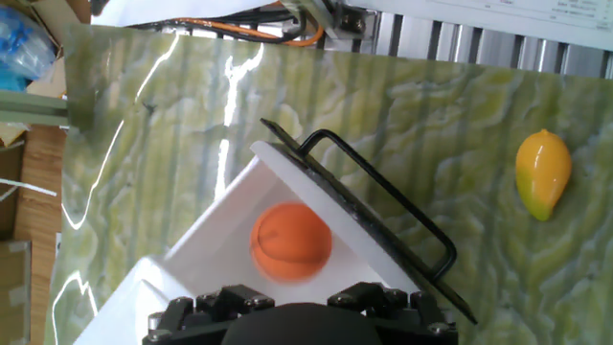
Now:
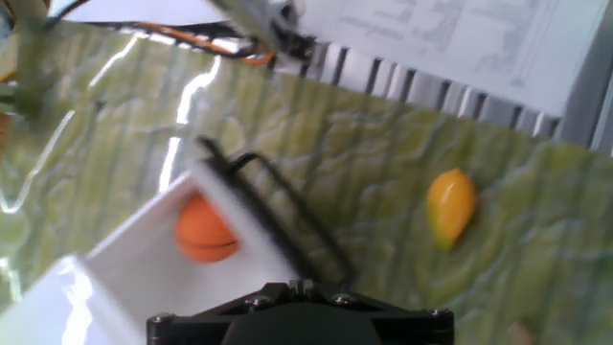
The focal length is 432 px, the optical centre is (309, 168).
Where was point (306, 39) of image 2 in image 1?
[356, 10]
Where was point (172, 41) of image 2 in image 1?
[215, 35]
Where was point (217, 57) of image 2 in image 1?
[263, 45]
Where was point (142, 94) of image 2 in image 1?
[191, 93]
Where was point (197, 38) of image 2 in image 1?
[240, 28]
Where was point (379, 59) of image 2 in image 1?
[439, 22]
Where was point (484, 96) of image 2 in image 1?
[564, 46]
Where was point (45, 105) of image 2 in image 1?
[97, 116]
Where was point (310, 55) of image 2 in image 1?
[362, 27]
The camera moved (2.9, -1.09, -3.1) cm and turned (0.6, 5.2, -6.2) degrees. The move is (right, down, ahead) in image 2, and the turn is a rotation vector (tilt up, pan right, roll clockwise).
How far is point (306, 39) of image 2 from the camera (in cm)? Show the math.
Match in image 1: (356, 10)
Lens distortion: small
Corrected for the turn = (356, 10) rotated by (-0.6, -5.2, 6.2) degrees = (333, 20)
Shift in x = 333 - 306 = 27 px
Pixels from centre = 333 - 309 = 24 px
Depth = (focal length · move right - pixels from centre · move ahead) / shift = (432 · 2.9 - 24 · (-3.1)) / 27 = (1252.8 - (-74.4)) / 27 = 1327.2 / 27 = 49.2 cm
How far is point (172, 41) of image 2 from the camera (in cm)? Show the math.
Match in image 1: (215, 35)
Lens distortion: small
Corrected for the turn = (215, 35) rotated by (-0.6, -5.2, 6.2) degrees = (189, 25)
Shift in x = 189 - 172 = 17 px
Pixels from centre = 189 - 309 = -120 px
Depth = (focal length · move right - pixels from centre · move ahead) / shift = (432 · 2.9 - (-120) · (-3.1)) / 17 = (1252.8 - 372) / 17 = 880.8 / 17 = 51.8 cm
